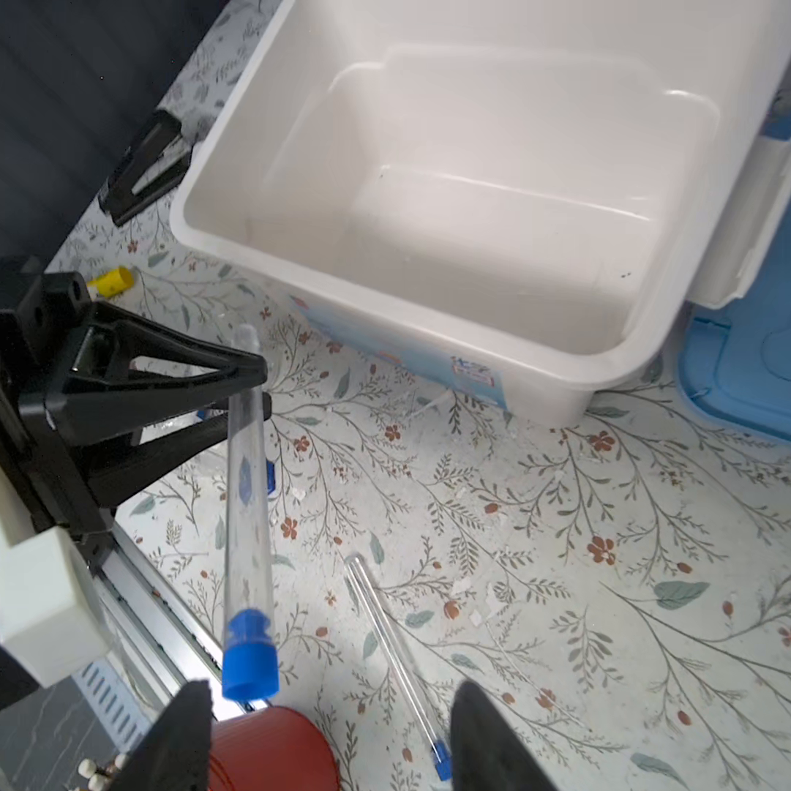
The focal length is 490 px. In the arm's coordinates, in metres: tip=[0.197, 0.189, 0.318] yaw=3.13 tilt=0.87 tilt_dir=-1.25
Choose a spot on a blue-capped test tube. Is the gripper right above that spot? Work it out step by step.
Blue-capped test tube: pixel (251, 656)
Going straight down, the gripper lands at: (476, 637)
Gap right in the image ≈ -0.031 m
Gap up in the image ≈ 0.007 m, ignoring height (the point only appears below the landing spot because of the viewpoint)
Image right, in the arm's axes = (cos(yaw), sin(yaw)) = (cos(3.13), sin(3.13)) = (-1.000, 0.012)
Image up, in the arm's axes = (-sin(yaw), cos(yaw)) = (-0.012, -1.000)
Move = gap right * image right + gap up * image up = -0.031 * (-1.000, 0.012) + 0.007 * (-0.012, -1.000) = (0.031, -0.007) m
Goal = tip + move = (0.197, 0.189) + (0.031, -0.007) = (0.228, 0.182) m
Distance to move = sqrt(0.031^2 + (-0.007)^2) = 0.032 m
Lined up (within 0.02 m)? 0.032 >= 0.02, so no
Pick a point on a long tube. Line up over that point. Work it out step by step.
Long tube: pixel (358, 574)
Going straight down, the gripper lands at: (476, 637)
Gap right in the image ≈ -0.091 m
Gap up in the image ≈ 0.045 m
Image right, in the arm's axes = (cos(yaw), sin(yaw)) = (cos(3.13), sin(3.13)) = (-1.000, 0.012)
Image up, in the arm's axes = (-sin(yaw), cos(yaw)) = (-0.012, -1.000)
Move = gap right * image right + gap up * image up = -0.091 * (-1.000, 0.012) + 0.045 * (-0.012, -1.000) = (0.090, -0.046) m
Goal = tip + move = (0.197, 0.189) + (0.090, -0.046) = (0.287, 0.143) m
Distance to move = sqrt(0.090^2 + (-0.046)^2) = 0.101 m
Lined up already (within 0.02 m)? 0.101 >= 0.02, so no
